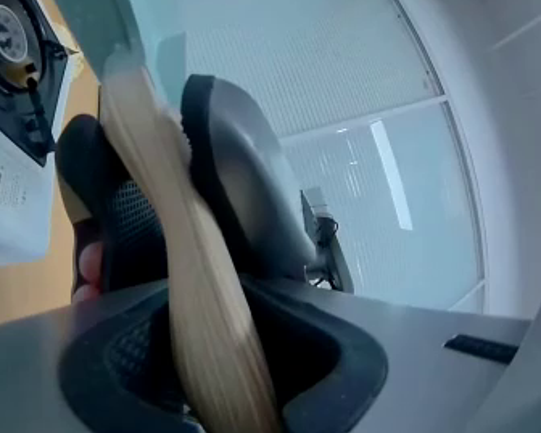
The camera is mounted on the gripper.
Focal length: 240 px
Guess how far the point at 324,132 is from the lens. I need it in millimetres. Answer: about 978 millimetres
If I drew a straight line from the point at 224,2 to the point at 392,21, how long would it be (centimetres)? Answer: about 93.5 centimetres
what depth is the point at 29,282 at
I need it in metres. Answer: about 0.212 metres
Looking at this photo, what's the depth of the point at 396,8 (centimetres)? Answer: about 105.7 centimetres
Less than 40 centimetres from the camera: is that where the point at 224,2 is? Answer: no
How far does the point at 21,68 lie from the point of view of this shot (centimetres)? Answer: about 13.2 centimetres
